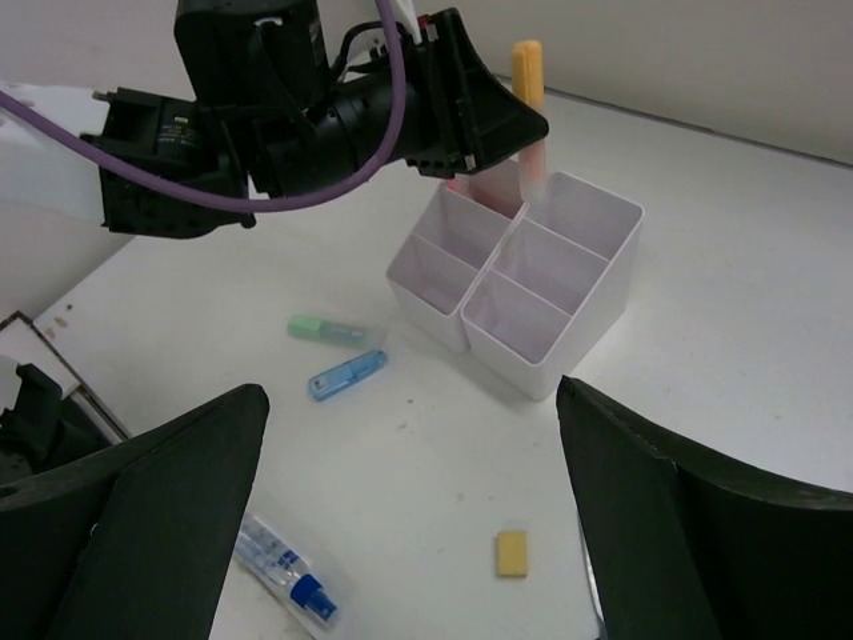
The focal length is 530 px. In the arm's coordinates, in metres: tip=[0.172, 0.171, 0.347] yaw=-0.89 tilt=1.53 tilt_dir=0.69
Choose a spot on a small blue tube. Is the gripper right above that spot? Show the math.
Small blue tube: at (348, 374)
Spot straight below the gripper: (513, 601)
Gap right in the picture: about -0.146 m
Gap up in the picture: about 0.214 m
Picture right, in the arm's axes = (cos(yaw), sin(yaw)) = (cos(-0.89), sin(-0.89)) = (0.629, -0.777)
Picture up, in the arm's axes = (-sin(yaw), cos(yaw)) = (0.777, 0.629)
Move = gap right * picture right + gap up * picture up = -0.146 * (0.629, -0.777) + 0.214 * (0.777, 0.629) = (0.074, 0.248) m
Target = tip + move = (0.172, 0.171) + (0.074, 0.248) = (0.246, 0.419) m
Distance to move = sqrt(0.074^2 + 0.248^2) = 0.259 m
Lined up (within 0.02 m)? 0.259 >= 0.02, so no
